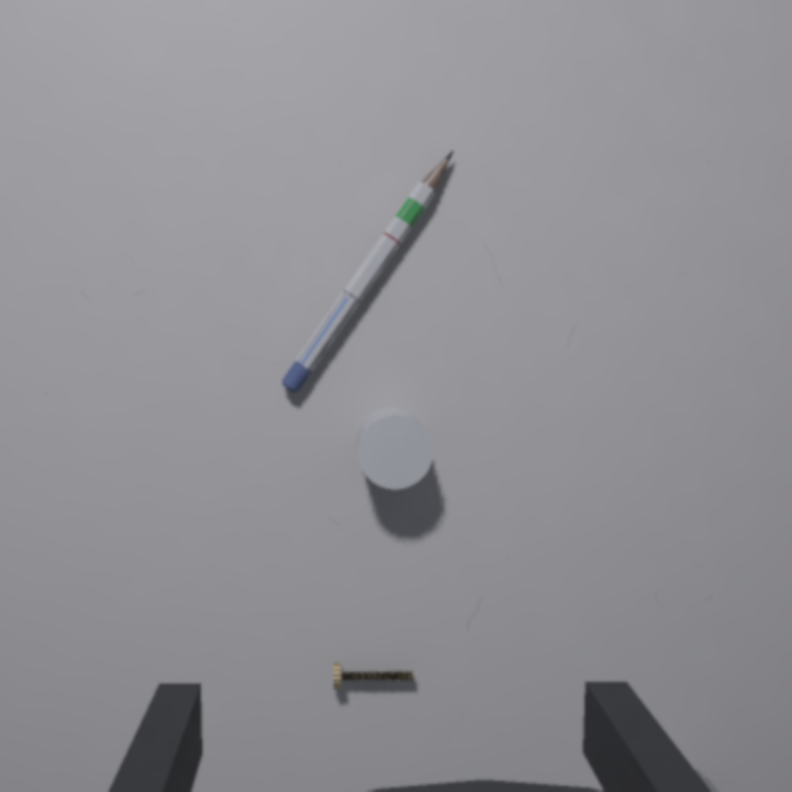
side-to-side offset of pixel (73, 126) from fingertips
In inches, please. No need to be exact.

4 in to the left

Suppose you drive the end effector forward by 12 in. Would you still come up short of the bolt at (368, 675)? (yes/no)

no

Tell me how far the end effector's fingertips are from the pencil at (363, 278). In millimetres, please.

160 mm

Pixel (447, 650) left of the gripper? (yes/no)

no

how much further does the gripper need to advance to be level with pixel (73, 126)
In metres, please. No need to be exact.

0.14 m

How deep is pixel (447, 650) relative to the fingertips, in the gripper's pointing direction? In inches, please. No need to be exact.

6 in

